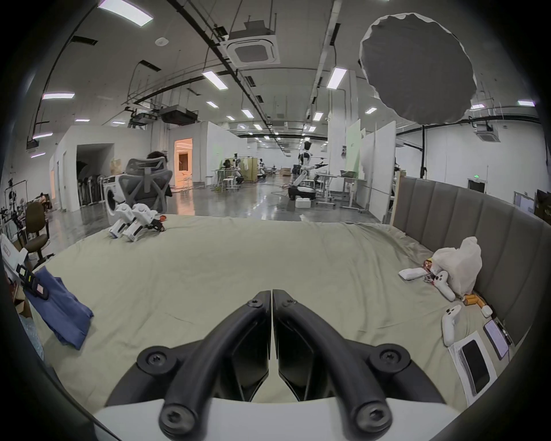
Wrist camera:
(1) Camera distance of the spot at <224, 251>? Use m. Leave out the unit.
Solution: 0.61
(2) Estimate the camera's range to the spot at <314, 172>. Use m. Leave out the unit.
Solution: 4.49
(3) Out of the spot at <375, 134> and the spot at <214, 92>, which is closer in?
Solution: spot at <375, 134>
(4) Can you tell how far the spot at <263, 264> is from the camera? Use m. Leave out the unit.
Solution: 0.54
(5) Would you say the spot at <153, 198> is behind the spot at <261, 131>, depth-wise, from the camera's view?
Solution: no
